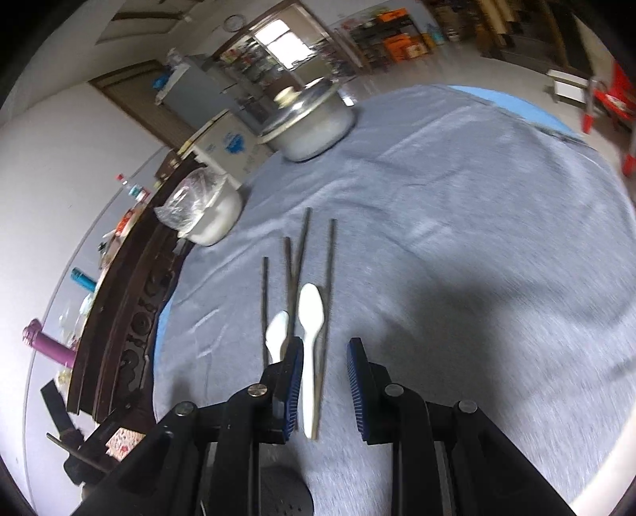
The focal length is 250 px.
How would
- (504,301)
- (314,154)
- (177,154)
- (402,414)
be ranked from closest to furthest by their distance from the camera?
(402,414) < (504,301) < (314,154) < (177,154)

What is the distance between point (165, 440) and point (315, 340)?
0.588ft

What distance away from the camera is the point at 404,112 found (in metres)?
0.346

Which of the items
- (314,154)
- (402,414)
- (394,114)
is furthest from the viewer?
(314,154)

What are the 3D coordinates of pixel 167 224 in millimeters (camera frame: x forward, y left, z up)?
(483, 365, 133)

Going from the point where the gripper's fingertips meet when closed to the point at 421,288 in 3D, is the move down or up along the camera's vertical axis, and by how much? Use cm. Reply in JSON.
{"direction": "up", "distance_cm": 3.0}

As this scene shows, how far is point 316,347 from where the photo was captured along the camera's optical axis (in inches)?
8.68

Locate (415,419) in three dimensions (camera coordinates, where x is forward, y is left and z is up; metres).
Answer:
(0.061, -0.028, -0.042)

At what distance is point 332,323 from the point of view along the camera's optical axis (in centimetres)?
22.3

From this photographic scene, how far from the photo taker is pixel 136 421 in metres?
0.362

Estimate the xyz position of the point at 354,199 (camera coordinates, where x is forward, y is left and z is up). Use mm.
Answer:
(296, -41, 103)

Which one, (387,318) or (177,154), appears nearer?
(387,318)

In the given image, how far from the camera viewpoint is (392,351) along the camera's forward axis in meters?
0.176

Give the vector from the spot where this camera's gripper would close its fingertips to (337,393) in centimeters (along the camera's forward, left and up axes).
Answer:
(5.6, -1.1, -5.6)

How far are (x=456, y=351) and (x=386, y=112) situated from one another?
1.447 feet

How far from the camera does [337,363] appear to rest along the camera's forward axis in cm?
20.0

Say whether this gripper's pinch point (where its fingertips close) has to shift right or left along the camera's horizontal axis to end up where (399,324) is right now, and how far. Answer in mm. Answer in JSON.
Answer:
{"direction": "right", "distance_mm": 59}

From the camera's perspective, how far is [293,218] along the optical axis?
36.1cm

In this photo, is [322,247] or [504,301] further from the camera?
[322,247]

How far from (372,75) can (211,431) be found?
4.169m

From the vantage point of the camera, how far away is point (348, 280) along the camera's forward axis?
9.37 inches

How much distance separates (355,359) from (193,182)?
0.500 m

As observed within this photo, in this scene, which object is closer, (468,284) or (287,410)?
(287,410)

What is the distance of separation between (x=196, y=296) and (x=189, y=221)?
0.530 ft

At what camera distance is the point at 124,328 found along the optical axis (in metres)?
0.434

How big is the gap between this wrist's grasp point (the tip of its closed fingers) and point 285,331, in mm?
127

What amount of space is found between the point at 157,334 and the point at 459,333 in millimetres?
631
